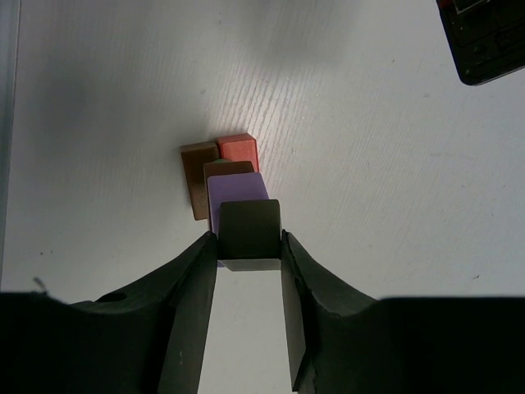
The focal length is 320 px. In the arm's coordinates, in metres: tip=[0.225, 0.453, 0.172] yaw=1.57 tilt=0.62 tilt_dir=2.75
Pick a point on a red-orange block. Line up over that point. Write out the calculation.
Red-orange block: pixel (238, 148)
Going straight down, the gripper lands at: (249, 237)
Gap right in the image ≈ 0.019 m (measured parallel to the ground, though from here the point appears left of the landing spot)
Gap up in the image ≈ 0.022 m
Image right, in the arm's axes = (cos(yaw), sin(yaw)) = (cos(1.57), sin(1.57)) = (0.001, 1.000)
Image up, in the arm's axes = (-sin(yaw), cos(yaw)) = (-1.000, 0.001)
Move = gap right × image right + gap up × image up = 0.019 × (0.001, 1.000) + 0.022 × (-1.000, 0.001) = (-0.022, 0.019) m
Target = tip + move = (0.225, 0.453) + (-0.022, 0.019) = (0.203, 0.472) m
Length of the move = √((-0.022)² + 0.019²) = 0.029 m
Lined up before moving (within 0.02 m)? 0.029 ≥ 0.02, so no
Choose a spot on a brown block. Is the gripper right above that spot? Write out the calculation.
Brown block: pixel (195, 155)
Going straight down, the gripper lands at: (249, 237)
Gap right in the image ≈ -0.015 m
Gap up in the image ≈ 0.017 m
Image right, in the arm's axes = (cos(yaw), sin(yaw)) = (cos(1.57), sin(1.57)) = (0.001, 1.000)
Image up, in the arm's axes = (-sin(yaw), cos(yaw)) = (-1.000, 0.001)
Move = gap right × image right + gap up × image up = -0.015 × (0.001, 1.000) + 0.017 × (-1.000, 0.001) = (-0.017, -0.015) m
Target = tip + move = (0.225, 0.453) + (-0.017, -0.015) = (0.208, 0.438) m
Length of the move = √((-0.017)² + (-0.015)²) = 0.023 m
Lined up (within 0.02 m)? 0.023 ≥ 0.02, so no
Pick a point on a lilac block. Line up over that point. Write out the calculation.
Lilac block: pixel (238, 186)
Going straight down, the gripper lands at: (249, 237)
Gap right in the image ≈ 0.001 m
Gap up in the image ≈ 0.017 m
Image right, in the arm's axes = (cos(yaw), sin(yaw)) = (cos(1.57), sin(1.57)) = (0.001, 1.000)
Image up, in the arm's axes = (-sin(yaw), cos(yaw)) = (-1.000, 0.001)
Move = gap right × image right + gap up × image up = 0.001 × (0.001, 1.000) + 0.017 × (-1.000, 0.001) = (-0.017, 0.001) m
Target = tip + move = (0.225, 0.453) + (-0.017, 0.001) = (0.208, 0.454) m
Length of the move = √((-0.017)² + 0.001²) = 0.017 m
Lined up before moving (within 0.02 m)? 0.017 < 0.02, so yes
